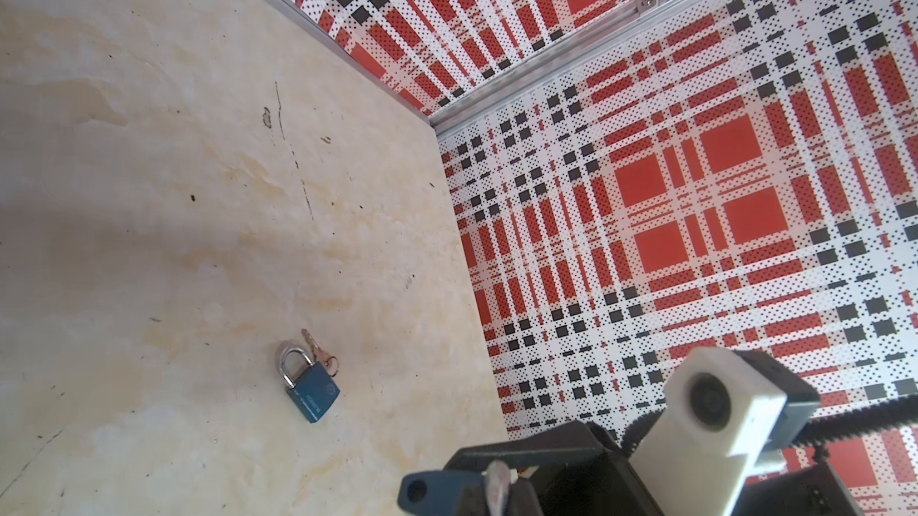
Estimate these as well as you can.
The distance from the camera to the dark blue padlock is 12.9 inches.
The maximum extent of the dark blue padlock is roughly 2.4 inches.
